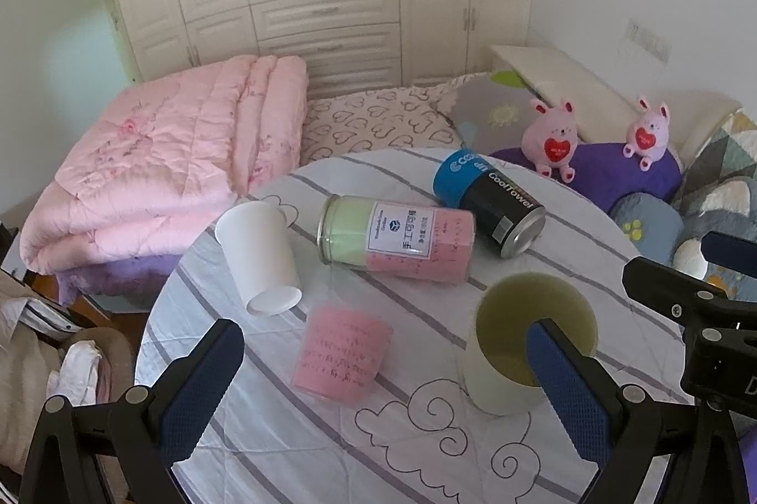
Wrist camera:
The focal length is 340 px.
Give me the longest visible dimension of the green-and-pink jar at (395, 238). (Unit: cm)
13.1cm

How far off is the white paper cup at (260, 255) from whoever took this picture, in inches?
10.7in

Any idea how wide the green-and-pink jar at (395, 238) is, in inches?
2.3in

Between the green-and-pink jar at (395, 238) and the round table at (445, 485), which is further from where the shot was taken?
The green-and-pink jar

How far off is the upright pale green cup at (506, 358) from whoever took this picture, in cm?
24.5cm

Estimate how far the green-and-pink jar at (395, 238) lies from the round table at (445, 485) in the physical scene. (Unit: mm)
198mm

